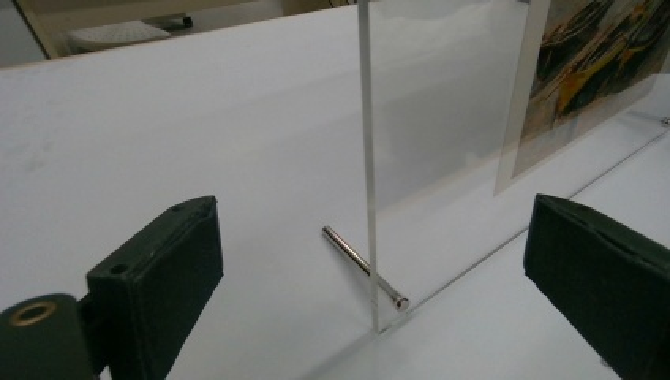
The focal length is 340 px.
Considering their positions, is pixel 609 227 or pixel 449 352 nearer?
pixel 609 227

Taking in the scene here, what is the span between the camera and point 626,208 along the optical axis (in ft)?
0.778

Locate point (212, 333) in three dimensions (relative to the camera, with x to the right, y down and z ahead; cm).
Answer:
(-6.0, 7.0, 16.8)

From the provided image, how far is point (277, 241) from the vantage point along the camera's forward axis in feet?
0.682

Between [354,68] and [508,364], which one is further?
[354,68]

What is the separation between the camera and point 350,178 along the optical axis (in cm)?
25.0

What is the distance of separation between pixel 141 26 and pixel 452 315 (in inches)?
74.16

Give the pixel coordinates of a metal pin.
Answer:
[364, 266]

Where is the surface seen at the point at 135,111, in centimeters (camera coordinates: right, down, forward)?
(-17.7, -6.9, 30.1)

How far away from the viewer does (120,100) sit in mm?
314

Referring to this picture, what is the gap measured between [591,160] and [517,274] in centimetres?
14.4

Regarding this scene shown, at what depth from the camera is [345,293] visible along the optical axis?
185 mm

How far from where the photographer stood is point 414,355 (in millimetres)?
164

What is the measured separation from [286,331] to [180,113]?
0.221m

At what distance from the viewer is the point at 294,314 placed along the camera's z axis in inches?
6.94

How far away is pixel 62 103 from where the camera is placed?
0.307 meters

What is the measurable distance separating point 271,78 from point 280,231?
198 millimetres

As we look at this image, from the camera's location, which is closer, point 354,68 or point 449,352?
point 449,352
